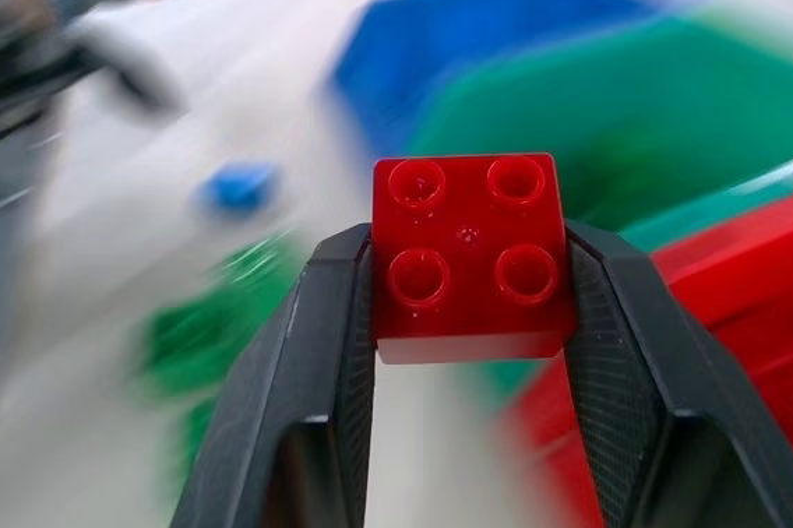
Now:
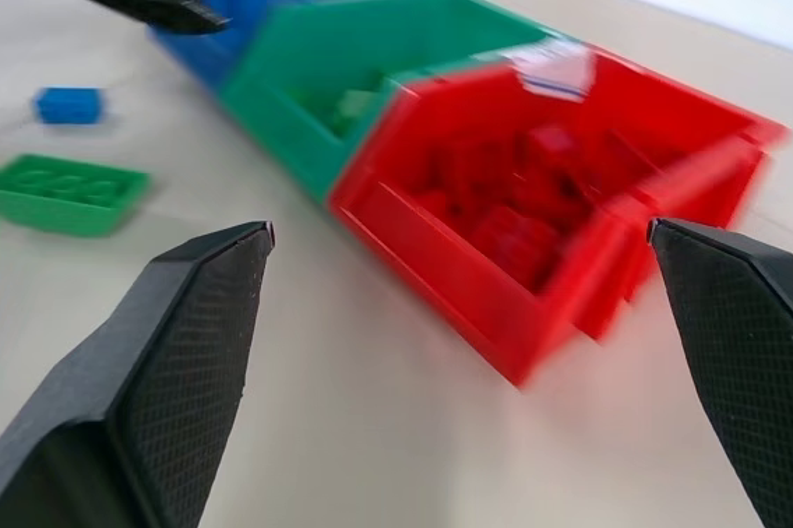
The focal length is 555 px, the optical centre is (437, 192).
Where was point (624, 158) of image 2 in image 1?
out of view
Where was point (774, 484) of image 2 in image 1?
on the gripper
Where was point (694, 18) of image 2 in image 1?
out of view
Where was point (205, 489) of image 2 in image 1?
on the gripper
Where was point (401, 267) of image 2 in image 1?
out of view
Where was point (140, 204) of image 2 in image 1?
hidden
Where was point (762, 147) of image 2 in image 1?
out of view
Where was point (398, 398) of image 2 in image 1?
out of view
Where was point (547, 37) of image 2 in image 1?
out of view
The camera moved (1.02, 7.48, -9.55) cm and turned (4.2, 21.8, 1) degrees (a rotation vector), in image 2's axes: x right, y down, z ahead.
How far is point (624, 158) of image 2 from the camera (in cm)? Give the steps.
Match in image 1: out of view, so can't triangulate
Depth by eye ≈ 27.5 cm
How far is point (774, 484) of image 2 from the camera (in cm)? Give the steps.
Match in image 1: it moves with the camera, so can't triangulate
Depth by eye ≈ 6.7 cm
